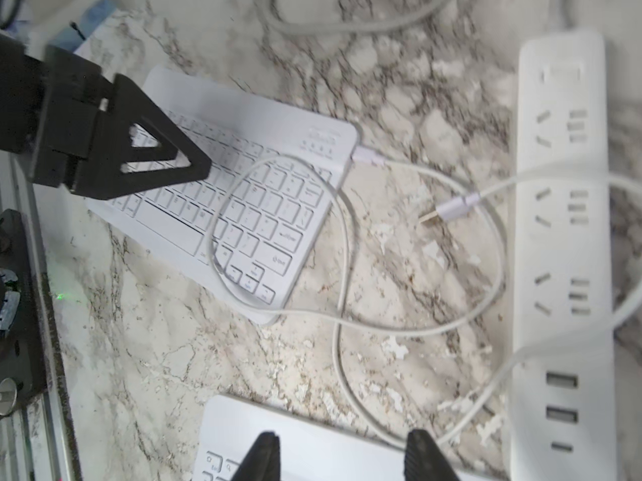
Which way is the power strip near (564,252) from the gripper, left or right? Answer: right
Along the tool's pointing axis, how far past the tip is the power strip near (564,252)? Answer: 8.8 centimeters
